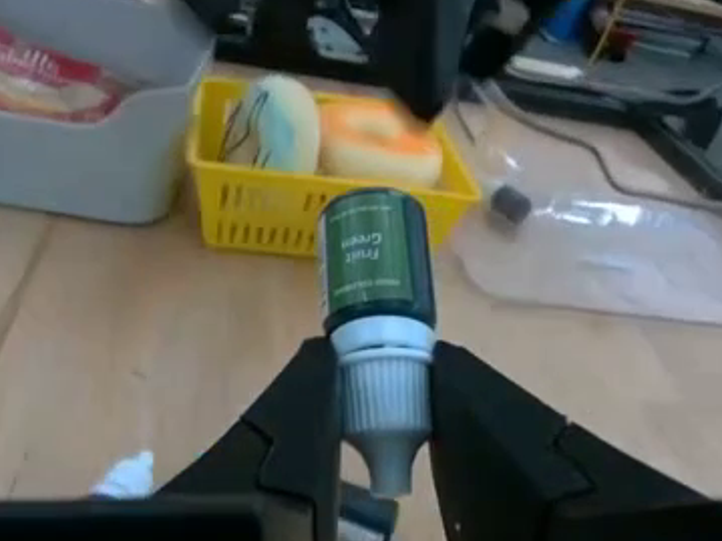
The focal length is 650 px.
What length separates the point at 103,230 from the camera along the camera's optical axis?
0.34 m

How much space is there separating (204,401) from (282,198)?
112 millimetres

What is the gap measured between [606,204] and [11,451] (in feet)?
1.44

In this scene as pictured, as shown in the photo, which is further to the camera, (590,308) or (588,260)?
(588,260)

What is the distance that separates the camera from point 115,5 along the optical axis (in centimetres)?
39.2

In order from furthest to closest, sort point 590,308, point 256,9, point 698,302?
point 256,9 > point 698,302 > point 590,308

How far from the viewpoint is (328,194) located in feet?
1.07

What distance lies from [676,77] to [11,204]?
427.4 centimetres

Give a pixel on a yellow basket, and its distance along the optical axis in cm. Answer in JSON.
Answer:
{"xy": [272, 192], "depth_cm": 32.1}

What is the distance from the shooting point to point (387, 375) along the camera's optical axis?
97 mm

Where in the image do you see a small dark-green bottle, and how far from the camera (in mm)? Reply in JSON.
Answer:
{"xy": [373, 268], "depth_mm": 104}

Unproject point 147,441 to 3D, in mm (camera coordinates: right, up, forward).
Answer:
(-81, -65, 242)

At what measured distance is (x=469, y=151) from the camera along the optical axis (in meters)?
0.53

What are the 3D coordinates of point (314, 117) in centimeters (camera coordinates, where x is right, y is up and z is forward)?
(-2.4, 7.9, 33.2)

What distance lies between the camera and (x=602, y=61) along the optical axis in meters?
3.93

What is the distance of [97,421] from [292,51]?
0.43 metres

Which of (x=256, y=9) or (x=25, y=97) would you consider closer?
(x=25, y=97)

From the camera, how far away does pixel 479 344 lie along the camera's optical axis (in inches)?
13.26

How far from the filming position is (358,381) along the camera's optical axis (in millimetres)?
97
